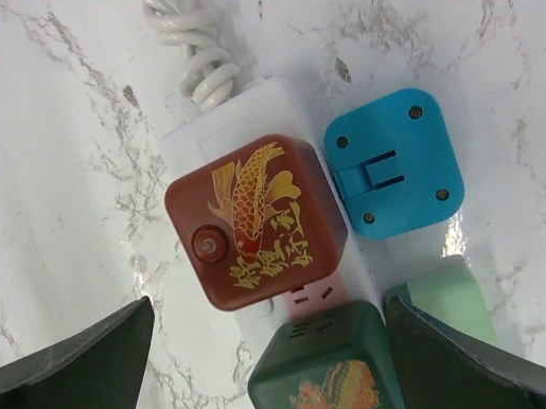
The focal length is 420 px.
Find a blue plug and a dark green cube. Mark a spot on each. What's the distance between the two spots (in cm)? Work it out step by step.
Blue plug: at (392, 161), depth ≈ 19.7 cm
Dark green cube: at (323, 391), depth ≈ 16.3 cm
Gap in the image plane ≈ 10.5 cm
Depth gap = 19.7 − 16.3 = 3.4 cm
Distance = √(gap in the image plane² + depth gap²) = √(10.5² + 3.4²) = 11.0 cm
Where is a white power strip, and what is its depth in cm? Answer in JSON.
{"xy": [271, 107], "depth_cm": 20.3}
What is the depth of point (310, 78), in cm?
22.1
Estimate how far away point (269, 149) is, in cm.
14.7
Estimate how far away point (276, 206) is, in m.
0.149
